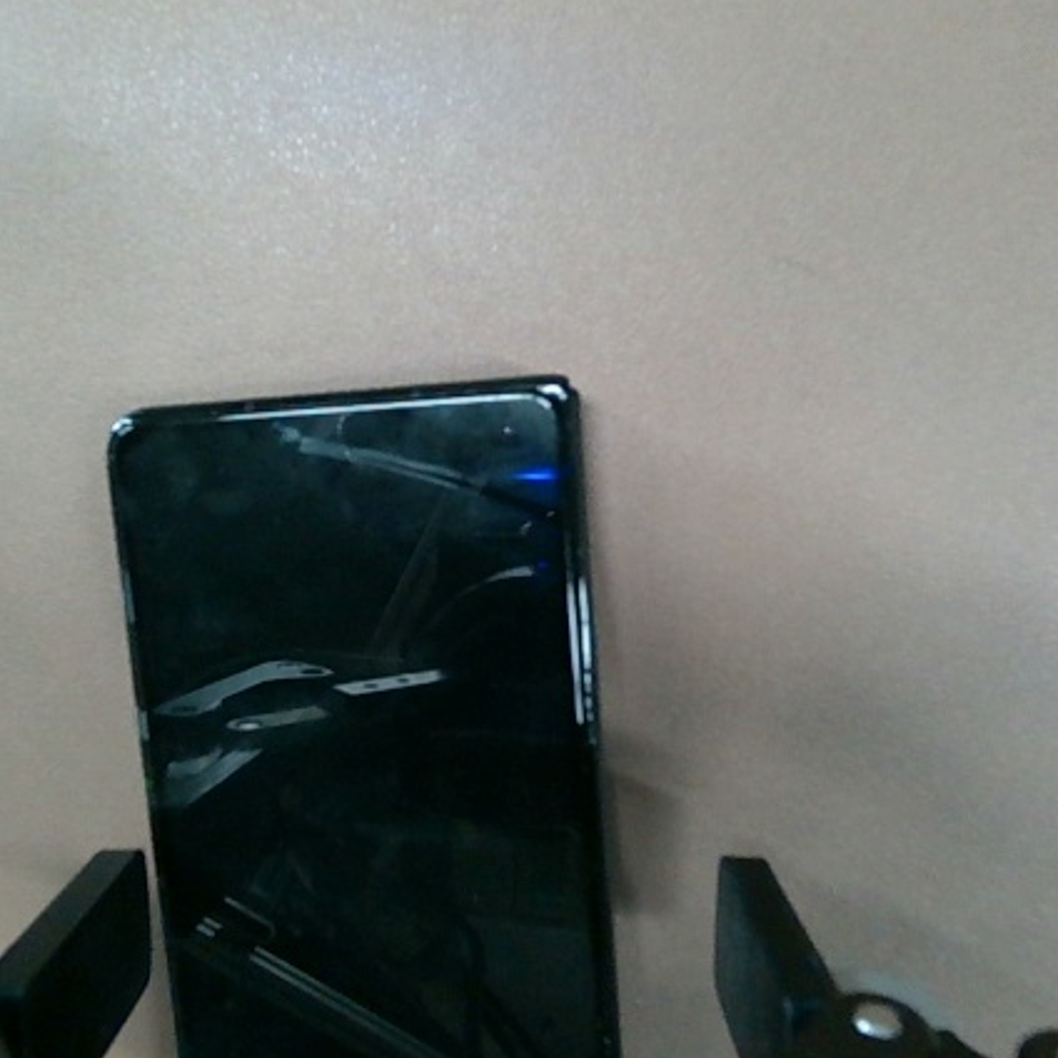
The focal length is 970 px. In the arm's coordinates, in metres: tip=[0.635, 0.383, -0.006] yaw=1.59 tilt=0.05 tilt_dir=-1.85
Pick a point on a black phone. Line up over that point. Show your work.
Black phone: at (358, 567)
Where the gripper would land: (441, 879)
Offset right in the picture ≈ -0.010 m
Offset up in the picture ≈ 0.055 m
Picture right, in the arm's axes = (cos(yaw), sin(yaw)) = (cos(1.59), sin(1.59)) = (-0.019, 1.000)
Picture up, in the arm's axes = (-sin(yaw), cos(yaw)) = (-1.000, -0.019)
Move = offset right × picture right + offset up × picture up = -0.010 × (-0.019, 1.000) + 0.055 × (-1.000, -0.019) = (-0.055, -0.011) m
New position = tip + move = (0.635, 0.383) + (-0.055, -0.011) = (0.580, 0.372) m
Distance to move = √((-0.055)² + (-0.011)²) = 0.056 m
Lined up before the move (within 0.02 m)? 0.056 ≥ 0.02, so no
